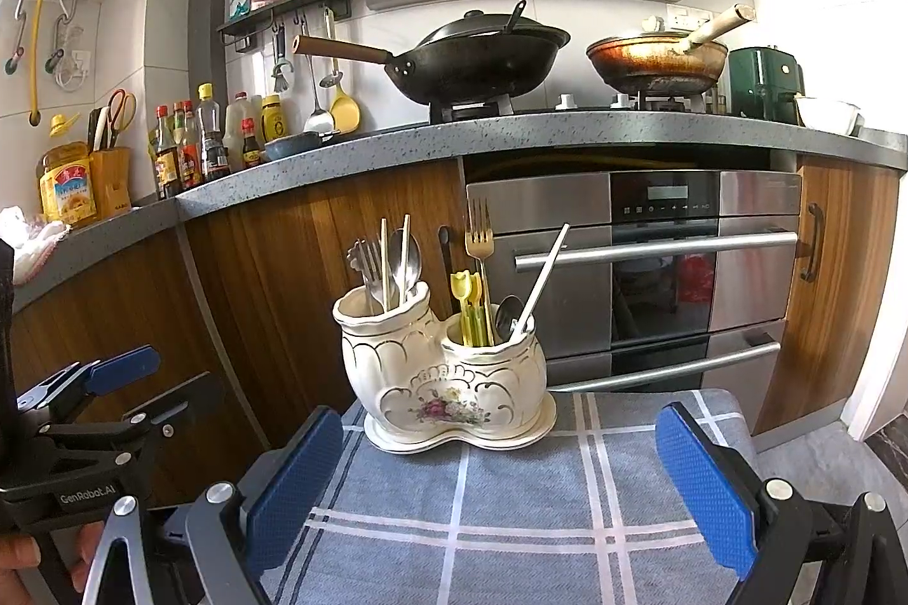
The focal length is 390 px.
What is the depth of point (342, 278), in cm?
55.0
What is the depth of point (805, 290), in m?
0.614
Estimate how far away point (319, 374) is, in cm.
61.4
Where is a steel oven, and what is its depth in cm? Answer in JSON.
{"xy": [667, 291], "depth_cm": 59.6}
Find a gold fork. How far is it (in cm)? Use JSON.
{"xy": [480, 234], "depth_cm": 38.3}
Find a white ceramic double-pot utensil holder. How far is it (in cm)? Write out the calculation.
Position in the image: (424, 389)
Edge pixels: (349, 377), (543, 357)
Apparent span = sqrt((543 - 349)^2 + (377 - 357)^2) = 195 px
True span: about 16.6 cm
Distance = focal length * true span / apparent span = 390 * 16.6 / 195 = 33.2 cm
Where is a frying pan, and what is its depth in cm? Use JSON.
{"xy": [667, 65], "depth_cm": 60.5}
